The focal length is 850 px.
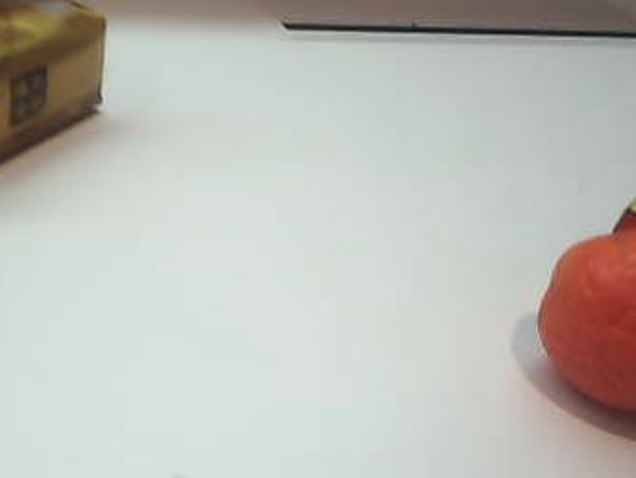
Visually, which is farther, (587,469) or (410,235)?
(410,235)

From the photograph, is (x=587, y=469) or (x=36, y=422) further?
(x=587, y=469)

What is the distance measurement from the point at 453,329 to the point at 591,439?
0.071 metres

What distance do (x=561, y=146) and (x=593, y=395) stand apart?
25.8cm

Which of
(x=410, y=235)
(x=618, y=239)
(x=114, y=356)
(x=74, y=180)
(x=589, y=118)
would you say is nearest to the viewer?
(x=114, y=356)

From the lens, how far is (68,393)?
0.991 ft

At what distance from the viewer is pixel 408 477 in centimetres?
31.1

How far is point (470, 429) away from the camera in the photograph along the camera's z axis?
1.114 feet

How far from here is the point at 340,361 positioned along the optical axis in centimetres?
35.2

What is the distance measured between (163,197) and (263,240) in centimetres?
5.6

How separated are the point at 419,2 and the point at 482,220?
33.6 cm

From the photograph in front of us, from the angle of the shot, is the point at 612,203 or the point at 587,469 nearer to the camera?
the point at 587,469

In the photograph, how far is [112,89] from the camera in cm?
50.0

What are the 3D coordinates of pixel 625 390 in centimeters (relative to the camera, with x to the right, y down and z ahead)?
(11.6, 5.8, 34.1)

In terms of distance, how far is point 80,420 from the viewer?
0.293 metres

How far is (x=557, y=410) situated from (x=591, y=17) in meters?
0.554

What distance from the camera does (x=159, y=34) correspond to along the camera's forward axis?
580 millimetres

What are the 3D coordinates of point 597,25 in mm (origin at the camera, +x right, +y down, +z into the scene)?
(248, -191, 801)

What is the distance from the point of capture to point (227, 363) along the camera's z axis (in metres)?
0.335

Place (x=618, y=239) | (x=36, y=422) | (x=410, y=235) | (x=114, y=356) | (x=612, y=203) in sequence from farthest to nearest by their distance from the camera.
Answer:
(x=612, y=203), (x=410, y=235), (x=618, y=239), (x=114, y=356), (x=36, y=422)

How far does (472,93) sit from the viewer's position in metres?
0.615

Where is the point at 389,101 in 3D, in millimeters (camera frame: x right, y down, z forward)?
(47, -91, 575)

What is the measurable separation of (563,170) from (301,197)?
7.37 inches
